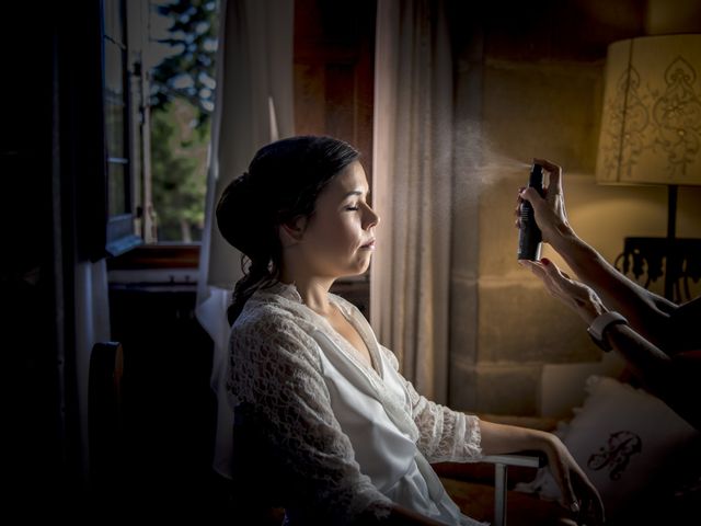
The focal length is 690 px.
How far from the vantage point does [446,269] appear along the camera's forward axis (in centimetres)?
257

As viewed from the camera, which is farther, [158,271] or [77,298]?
[158,271]

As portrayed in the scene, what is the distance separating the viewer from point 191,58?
14.4 feet

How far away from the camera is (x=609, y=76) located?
2277 millimetres

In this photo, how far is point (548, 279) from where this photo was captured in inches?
61.6

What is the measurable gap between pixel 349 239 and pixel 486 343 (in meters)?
1.35

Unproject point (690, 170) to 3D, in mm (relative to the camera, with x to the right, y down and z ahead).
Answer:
(1053, -287, 2131)

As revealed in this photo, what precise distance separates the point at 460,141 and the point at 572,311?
768 millimetres

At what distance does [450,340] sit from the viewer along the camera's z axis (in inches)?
104

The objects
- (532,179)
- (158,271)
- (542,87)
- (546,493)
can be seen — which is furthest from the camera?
(158,271)

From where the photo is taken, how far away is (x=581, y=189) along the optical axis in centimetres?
252

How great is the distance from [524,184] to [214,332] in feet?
4.13

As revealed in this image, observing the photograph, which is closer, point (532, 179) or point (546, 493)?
point (532, 179)

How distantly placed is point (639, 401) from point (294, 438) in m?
1.38

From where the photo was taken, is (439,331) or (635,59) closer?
(635,59)

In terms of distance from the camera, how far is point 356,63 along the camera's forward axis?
110 inches

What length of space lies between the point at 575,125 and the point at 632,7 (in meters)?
0.49

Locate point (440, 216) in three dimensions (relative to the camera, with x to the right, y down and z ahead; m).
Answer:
(0.33, -0.17, 2.54)

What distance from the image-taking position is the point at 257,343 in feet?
3.89

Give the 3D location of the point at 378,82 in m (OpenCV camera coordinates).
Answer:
(0.10, -0.65, 2.48)

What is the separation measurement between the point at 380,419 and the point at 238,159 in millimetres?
1435

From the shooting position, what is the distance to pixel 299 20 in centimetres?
278

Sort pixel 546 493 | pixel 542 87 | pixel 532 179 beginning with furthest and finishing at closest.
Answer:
pixel 542 87, pixel 546 493, pixel 532 179
